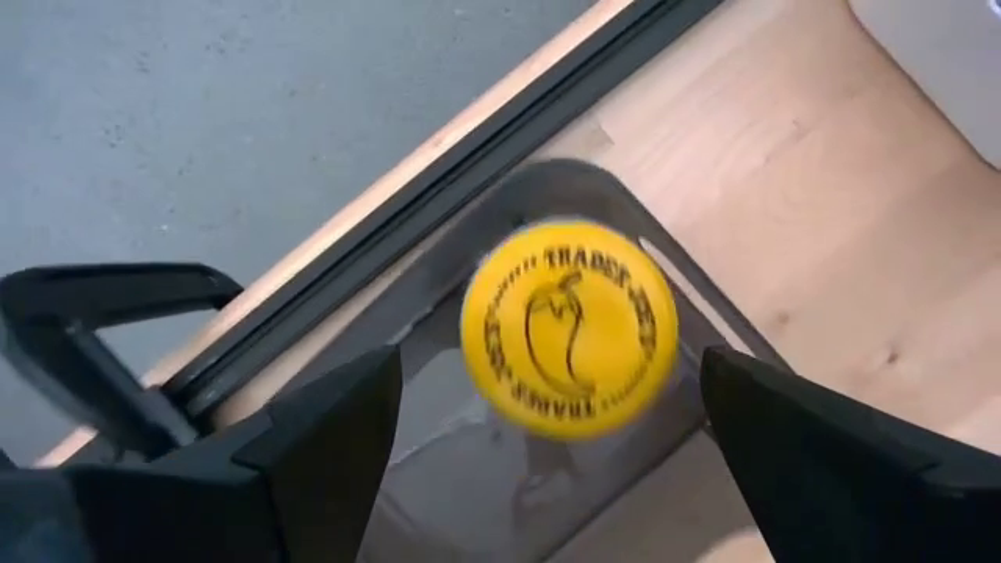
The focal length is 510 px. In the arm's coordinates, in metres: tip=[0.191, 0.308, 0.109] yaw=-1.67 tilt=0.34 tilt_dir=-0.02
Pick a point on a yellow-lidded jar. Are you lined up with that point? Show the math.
Yellow-lidded jar: pixel (570, 327)
Spot straight below the gripper: (551, 375)
Gap right in the picture ~ 0.004 m
Gap up in the picture ~ 0.010 m
Picture right, in the arm's axes = (cos(yaw), sin(yaw)) = (cos(-1.67), sin(-1.67)) = (-0.099, -0.995)
Picture up, in the arm's axes = (-sin(yaw), cos(yaw)) = (0.995, -0.099)
Move = gap right * picture right + gap up * picture up = 0.004 * (-0.099, -0.995) + 0.010 * (0.995, -0.099) = (0.010, -0.005) m
New position = tip + move = (0.191, 0.308) + (0.010, -0.005) = (0.201, 0.303) m
Distance to move = sqrt(0.010**2 + (-0.005)**2) = 0.011 m
Lined up (within 0.02 m)? 0.011 < 0.02, so yes
